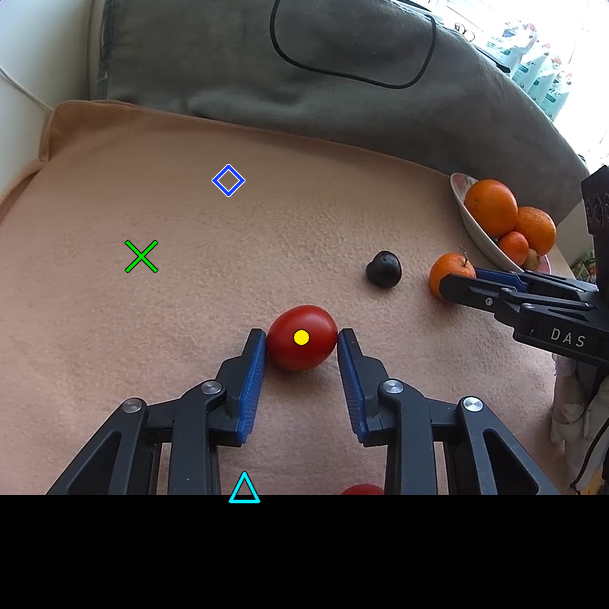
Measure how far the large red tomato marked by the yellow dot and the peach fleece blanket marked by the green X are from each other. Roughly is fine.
The 3D distance between the large red tomato marked by the yellow dot and the peach fleece blanket marked by the green X comes to 0.10 meters.
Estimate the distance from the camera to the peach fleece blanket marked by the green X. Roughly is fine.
Seen from the camera, the peach fleece blanket marked by the green X lies at a depth of 0.13 meters.
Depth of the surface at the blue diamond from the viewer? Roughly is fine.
The picture puts the surface at the blue diamond at a depth of 0.20 meters.
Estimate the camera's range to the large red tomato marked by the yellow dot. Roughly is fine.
Looking through the camera, the large red tomato marked by the yellow dot is about 0.11 meters away.
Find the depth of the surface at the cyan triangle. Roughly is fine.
Judging by eye, the surface at the cyan triangle is 0.07 meters from the camera.
